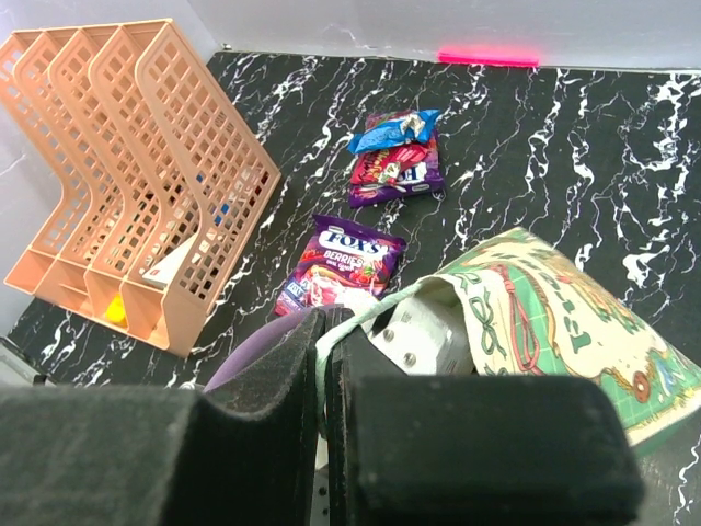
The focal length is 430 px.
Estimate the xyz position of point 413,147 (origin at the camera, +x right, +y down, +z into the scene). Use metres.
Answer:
(0.081, -0.157, 0.564)

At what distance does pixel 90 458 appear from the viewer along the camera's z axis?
3.0 centimetres

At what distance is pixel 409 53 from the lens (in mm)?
727

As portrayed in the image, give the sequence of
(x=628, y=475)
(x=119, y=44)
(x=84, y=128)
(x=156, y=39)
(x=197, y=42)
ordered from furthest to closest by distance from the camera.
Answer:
(x=197, y=42) → (x=84, y=128) → (x=119, y=44) → (x=156, y=39) → (x=628, y=475)

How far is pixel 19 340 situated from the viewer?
0.72 meters

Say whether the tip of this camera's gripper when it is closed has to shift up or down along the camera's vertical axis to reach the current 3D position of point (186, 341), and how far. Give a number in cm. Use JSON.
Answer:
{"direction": "down", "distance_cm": 8.4}

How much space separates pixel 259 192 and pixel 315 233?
141 millimetres

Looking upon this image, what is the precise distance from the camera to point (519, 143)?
1.889 feet

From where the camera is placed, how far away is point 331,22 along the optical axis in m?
0.76

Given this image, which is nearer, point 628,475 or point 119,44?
point 628,475

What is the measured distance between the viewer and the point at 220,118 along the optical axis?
0.56 m

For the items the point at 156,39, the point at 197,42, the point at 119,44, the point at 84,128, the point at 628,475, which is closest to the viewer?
the point at 628,475

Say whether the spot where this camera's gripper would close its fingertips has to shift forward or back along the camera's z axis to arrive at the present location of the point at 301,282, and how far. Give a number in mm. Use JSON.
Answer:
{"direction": "forward", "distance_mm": 390}

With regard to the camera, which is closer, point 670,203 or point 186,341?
point 670,203

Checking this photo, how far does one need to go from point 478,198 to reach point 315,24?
1.578ft

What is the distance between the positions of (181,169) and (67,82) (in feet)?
0.62

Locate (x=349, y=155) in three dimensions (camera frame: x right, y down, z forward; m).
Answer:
(-0.002, -0.173, 0.667)

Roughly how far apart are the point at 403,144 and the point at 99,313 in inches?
19.50

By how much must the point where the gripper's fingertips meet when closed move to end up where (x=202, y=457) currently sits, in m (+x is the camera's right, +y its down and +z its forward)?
(-0.006, 0.001, -0.109)

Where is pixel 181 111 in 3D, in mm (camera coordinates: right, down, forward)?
(-200, -183, 503)

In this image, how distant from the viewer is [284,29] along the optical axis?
828mm

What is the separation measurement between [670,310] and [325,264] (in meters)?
0.37

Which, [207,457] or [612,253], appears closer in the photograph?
[207,457]

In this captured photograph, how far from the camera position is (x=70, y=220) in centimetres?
71.1

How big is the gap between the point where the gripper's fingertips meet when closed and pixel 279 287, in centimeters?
45.2

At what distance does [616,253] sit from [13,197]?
2.957ft

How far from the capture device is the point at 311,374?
0.345 feet
